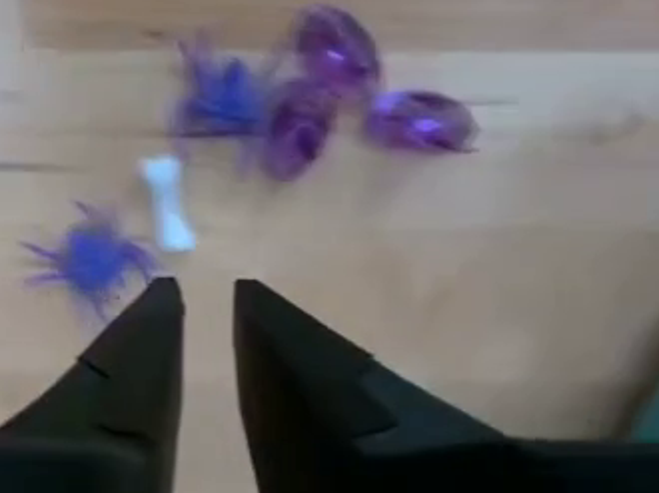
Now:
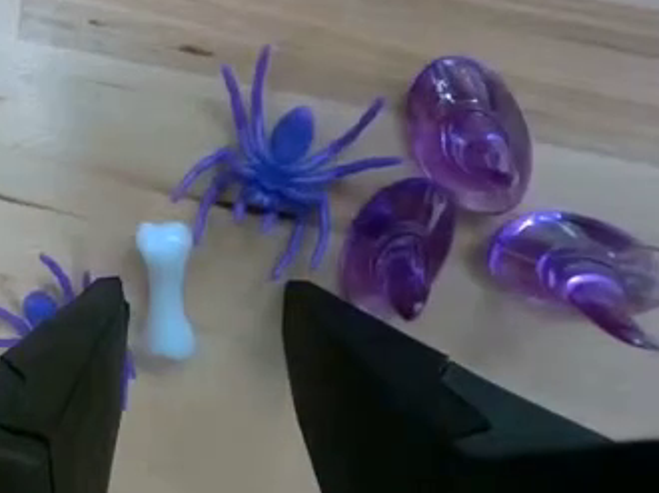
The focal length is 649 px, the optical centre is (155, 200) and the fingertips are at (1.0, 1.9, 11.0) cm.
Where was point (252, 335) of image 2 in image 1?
[232, 223]
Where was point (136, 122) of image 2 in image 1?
[123, 92]
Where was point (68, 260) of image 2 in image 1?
[89, 200]
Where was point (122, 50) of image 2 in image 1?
[104, 44]
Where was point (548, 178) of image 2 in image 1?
[394, 72]
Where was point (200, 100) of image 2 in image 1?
[166, 67]
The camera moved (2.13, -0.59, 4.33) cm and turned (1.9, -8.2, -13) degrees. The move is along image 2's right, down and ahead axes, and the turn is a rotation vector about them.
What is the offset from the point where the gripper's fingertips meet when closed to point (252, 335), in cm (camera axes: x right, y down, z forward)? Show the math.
Match in image 1: (232, 223)
Lens distortion: small
Without the rotation = (232, 223) rotated by (-1.9, 8.2, 13) degrees = (318, 273)
Parallax in x = 318 - 252 = 66 px
Pixels from centre = 318 - 155 = 163 px
Depth = (focal length * move right - pixels from centre * move ahead) / parallax = (649 * 2.13 - 163 * 4.33) / 66 = (1382.37 - 705.79) / 66 = 676.58 / 66 = 10.3 cm
Right of the camera = (x - centre x) * depth / focal length = (252 - 155) * 10.3 / 649 = 1.5 cm
Down from the camera = (y - centre y) * depth / focal length = (335 - 200) * 10.3 / 649 = 2.1 cm
Offset = (right, down, depth) - fingertips = (1.5, 2.1, 10.3) - (1.0, 1.9, 11.0) = (0.5, 0.2, -0.7) cm
Would the fingertips close on that exact spot? yes
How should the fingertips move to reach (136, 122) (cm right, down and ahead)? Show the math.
Match in image 1: (123, 92)
Lens distortion: small
Without the rotation = (123, 92) rotated by (-1.9, 8.2, 13) degrees = (238, 119)
Parallax in x = 238 - 136 = 102 px
Pixels from centre = 238 - 155 = 83 px
Depth = (focal length * move right - pixels from centre * move ahead) / parallax = (649 * 2.13 - 83 * 4.33) / 102 = (1382.37 - 359.39) / 102 = 1022.98 / 102 = 10.0 cm
Right of the camera = (x - centre x) * depth / focal length = (136 - 155) * 10.0 / 649 = -0.3 cm
Down from the camera = (y - centre y) * depth / focal length = (122 - 200) * 10.0 / 649 = -1.2 cm
Offset = (right, down, depth) - fingertips = (-0.3, -1.2, 10.0) - (1.0, 1.9, 11.0) = (-1.3, -3.1, -1.0) cm
Would the fingertips close on that exact spot? no
